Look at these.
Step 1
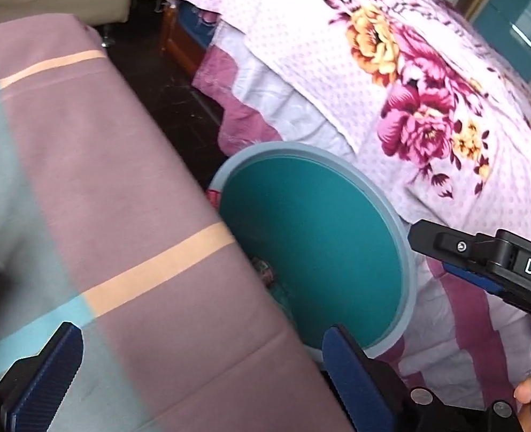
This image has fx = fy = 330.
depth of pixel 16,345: 11.6 centimeters.
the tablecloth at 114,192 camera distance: 18.2 centimeters.
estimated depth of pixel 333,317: 43.4 centimeters.
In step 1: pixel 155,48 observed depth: 108.9 centimeters.
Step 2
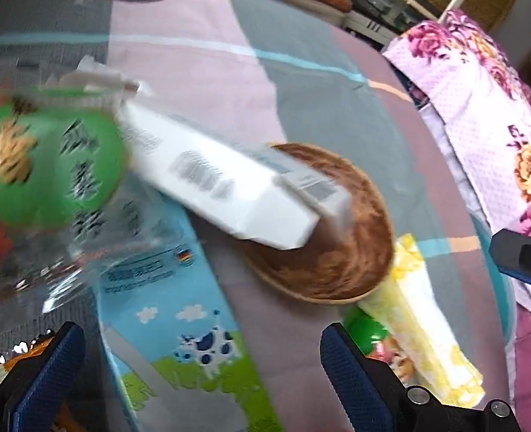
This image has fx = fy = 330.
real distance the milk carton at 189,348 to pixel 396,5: 185.3 centimeters.
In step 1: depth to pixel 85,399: 11.9 centimeters.
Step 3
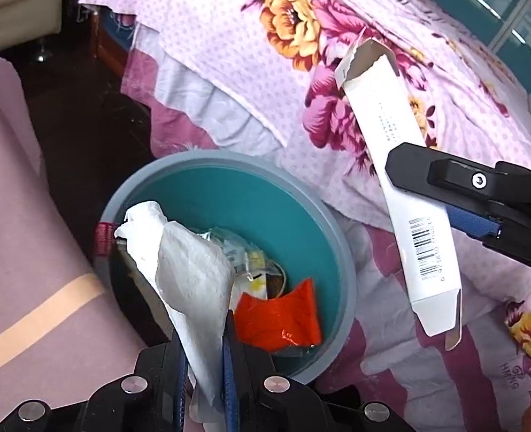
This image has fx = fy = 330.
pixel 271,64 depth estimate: 37.7 centimeters.
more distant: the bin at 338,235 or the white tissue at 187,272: The bin.
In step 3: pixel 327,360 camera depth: 24.8 centimeters.
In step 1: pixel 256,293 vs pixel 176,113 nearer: Pixel 256,293.
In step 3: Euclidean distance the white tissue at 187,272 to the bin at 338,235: 24.2 centimeters.
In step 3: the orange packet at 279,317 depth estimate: 28.4 centimeters.
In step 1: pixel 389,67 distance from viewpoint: 37.6 centimeters.
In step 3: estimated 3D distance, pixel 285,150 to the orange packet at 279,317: 20.5 centimeters.
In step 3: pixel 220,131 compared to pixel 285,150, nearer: Pixel 285,150.
